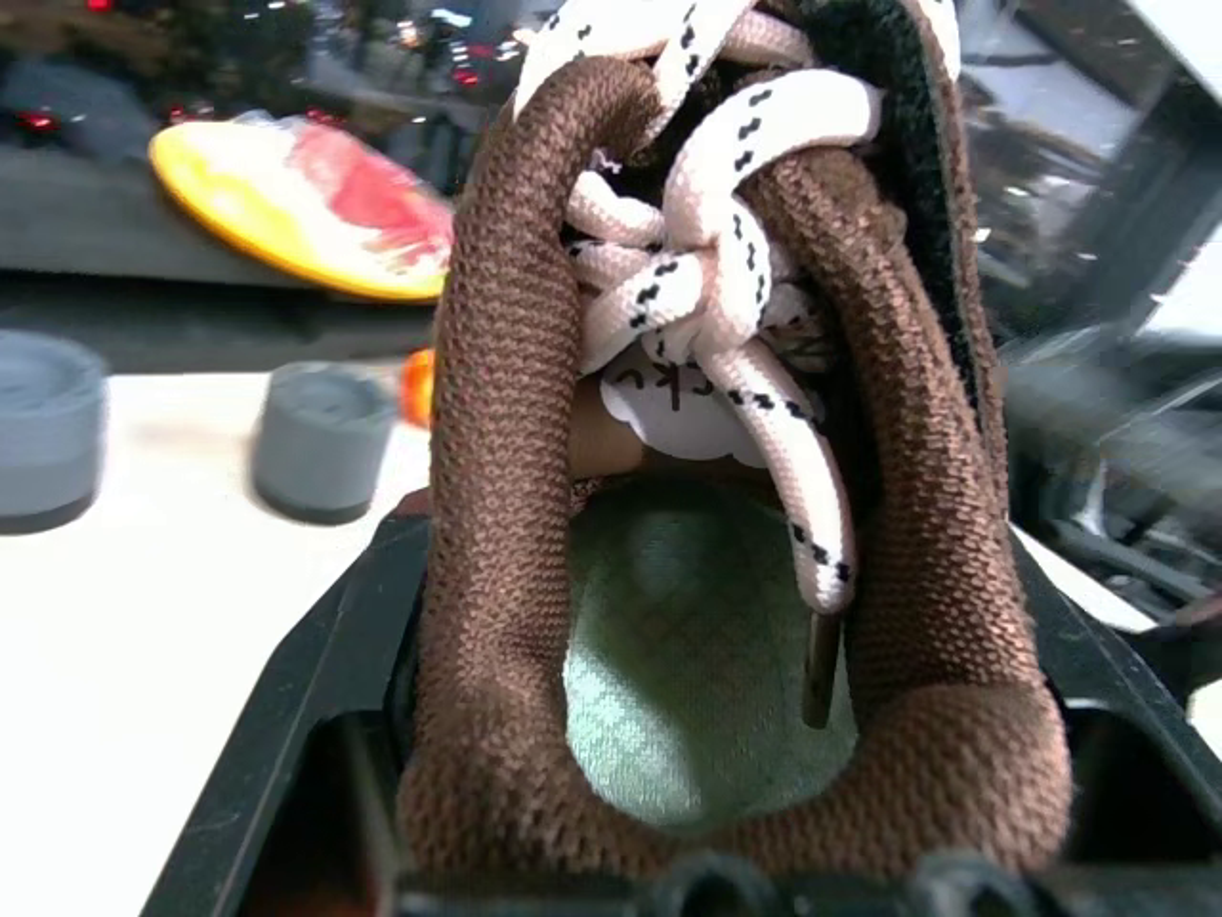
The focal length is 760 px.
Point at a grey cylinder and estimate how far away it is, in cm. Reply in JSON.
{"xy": [329, 415], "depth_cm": 33.7}
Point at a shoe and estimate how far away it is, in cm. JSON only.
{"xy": [587, 688], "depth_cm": 9.1}
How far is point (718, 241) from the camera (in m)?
0.061
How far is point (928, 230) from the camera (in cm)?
6.2
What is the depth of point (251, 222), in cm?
37.9
